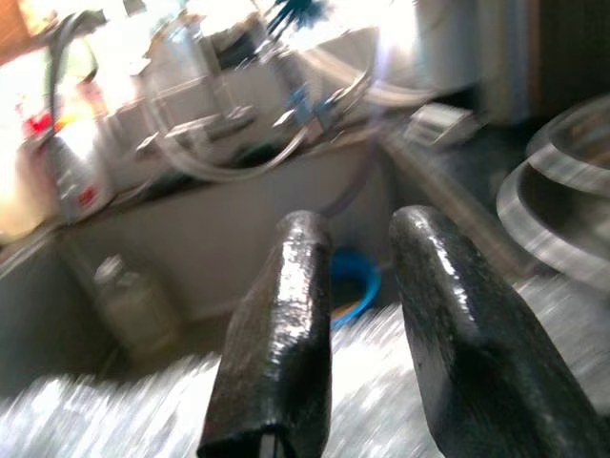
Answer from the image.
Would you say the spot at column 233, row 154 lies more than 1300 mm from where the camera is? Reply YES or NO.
NO
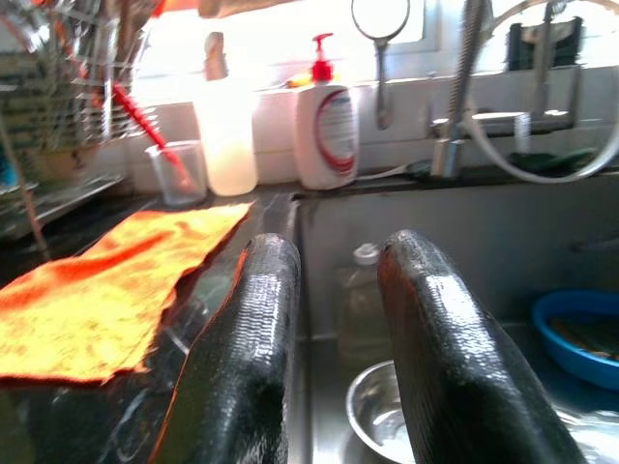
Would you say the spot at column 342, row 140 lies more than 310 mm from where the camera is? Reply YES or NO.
YES
